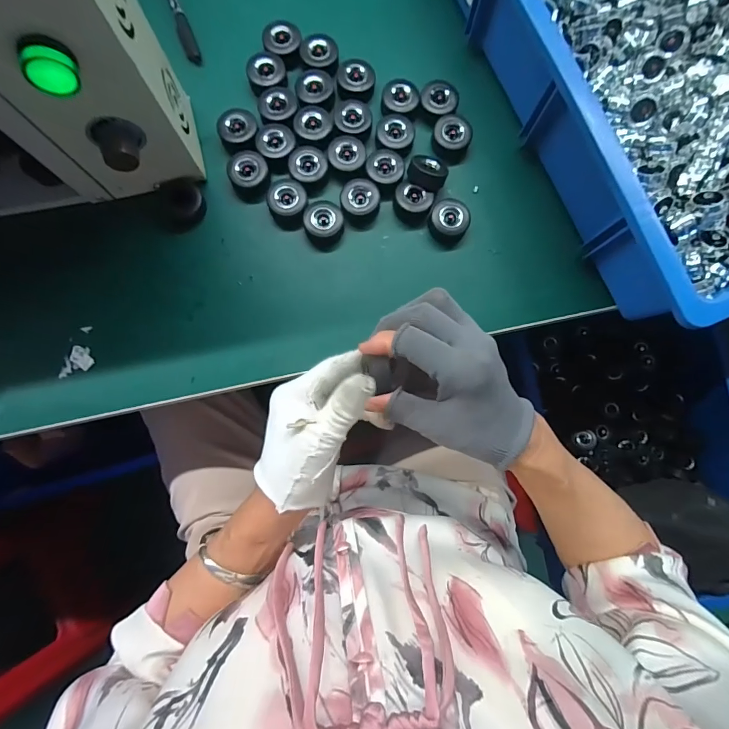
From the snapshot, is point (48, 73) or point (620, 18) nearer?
point (48, 73)

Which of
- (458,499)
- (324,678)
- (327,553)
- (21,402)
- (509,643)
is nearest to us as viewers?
(324,678)

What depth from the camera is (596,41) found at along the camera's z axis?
0.315 metres

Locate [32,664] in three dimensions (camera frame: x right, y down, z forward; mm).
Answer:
(-589, 532, 705)

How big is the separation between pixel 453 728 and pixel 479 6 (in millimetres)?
539

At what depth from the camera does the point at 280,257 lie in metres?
0.378

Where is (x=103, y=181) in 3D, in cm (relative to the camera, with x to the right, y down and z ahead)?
(-22.8, -16.1, 34.4)

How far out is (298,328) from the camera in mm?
372

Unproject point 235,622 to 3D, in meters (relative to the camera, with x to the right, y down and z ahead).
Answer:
(-0.090, 0.180, 0.275)

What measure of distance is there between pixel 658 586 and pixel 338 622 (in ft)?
0.801

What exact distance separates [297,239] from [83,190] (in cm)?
19.1

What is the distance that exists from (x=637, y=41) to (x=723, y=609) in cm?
68.7

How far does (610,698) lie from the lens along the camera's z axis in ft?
0.695

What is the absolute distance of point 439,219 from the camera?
36.3cm

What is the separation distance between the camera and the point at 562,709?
0.202 meters

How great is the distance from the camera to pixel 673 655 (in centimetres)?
24.0

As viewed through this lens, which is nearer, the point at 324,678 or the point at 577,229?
the point at 324,678

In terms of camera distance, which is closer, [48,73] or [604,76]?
[48,73]

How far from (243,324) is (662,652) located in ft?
1.282

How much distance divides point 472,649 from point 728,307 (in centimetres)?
29.7

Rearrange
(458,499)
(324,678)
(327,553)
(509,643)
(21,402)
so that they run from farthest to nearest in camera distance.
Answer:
1. (458,499)
2. (21,402)
3. (327,553)
4. (509,643)
5. (324,678)

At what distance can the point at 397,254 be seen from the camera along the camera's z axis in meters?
0.372

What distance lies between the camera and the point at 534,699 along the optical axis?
0.683 feet
